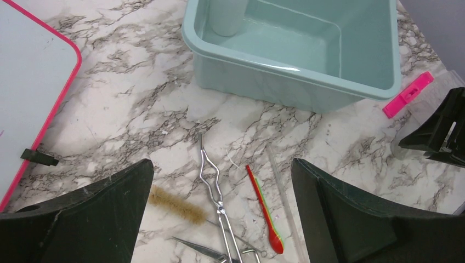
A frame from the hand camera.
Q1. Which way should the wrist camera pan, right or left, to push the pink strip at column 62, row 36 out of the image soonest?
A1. right

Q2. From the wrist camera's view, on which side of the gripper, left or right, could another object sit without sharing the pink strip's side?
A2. right

